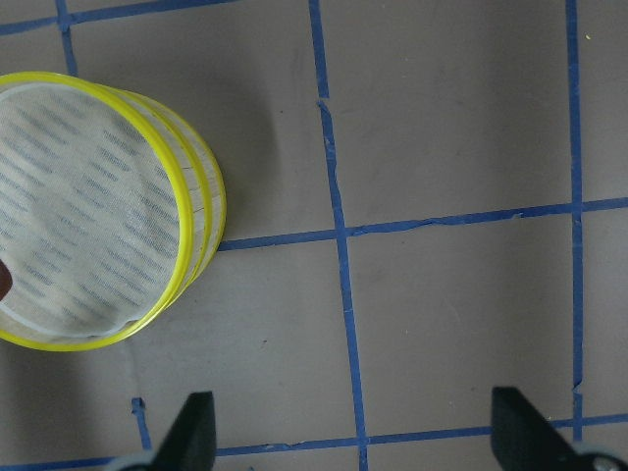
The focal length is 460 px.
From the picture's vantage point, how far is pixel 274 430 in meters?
0.513

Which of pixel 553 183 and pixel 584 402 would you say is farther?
pixel 584 402

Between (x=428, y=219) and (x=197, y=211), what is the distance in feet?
0.749

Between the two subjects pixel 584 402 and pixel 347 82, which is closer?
pixel 347 82

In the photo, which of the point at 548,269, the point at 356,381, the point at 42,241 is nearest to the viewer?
the point at 42,241

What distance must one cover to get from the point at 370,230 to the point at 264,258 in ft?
0.373

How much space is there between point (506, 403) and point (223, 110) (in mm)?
387

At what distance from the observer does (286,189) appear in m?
0.461

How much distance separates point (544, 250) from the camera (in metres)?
0.463

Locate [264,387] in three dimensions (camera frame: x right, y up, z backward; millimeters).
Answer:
(-57, -167, -503)

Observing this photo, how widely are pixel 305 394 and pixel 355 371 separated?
2.43 inches

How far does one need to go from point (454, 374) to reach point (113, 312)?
349 mm

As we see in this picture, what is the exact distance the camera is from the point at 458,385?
1.624 feet

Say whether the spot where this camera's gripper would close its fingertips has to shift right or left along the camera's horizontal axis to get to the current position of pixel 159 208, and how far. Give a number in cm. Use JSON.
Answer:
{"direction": "left", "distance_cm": 14.2}

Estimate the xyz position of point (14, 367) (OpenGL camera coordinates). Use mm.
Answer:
(-339, -148, -510)

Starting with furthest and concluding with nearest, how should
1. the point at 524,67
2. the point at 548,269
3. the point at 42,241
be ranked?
the point at 548,269
the point at 524,67
the point at 42,241

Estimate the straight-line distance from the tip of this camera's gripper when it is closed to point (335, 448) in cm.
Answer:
40.0

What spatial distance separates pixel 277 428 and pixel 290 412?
2.5 cm

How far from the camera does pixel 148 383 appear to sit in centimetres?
50.8

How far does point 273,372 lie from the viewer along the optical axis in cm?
50.0

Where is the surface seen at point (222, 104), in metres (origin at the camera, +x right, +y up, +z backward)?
(-0.092, 0.128, -0.447)

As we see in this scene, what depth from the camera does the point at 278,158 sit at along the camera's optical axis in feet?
1.493

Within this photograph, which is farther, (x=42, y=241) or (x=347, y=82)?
(x=347, y=82)

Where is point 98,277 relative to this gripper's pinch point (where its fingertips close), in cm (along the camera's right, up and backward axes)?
(-19.8, 2.2, -23.1)

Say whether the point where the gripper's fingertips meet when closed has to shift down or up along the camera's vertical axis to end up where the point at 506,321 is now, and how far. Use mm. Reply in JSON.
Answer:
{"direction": "down", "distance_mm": 32}

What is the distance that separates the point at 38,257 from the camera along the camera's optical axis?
1.280ft

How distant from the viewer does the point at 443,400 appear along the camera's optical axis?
0.499m
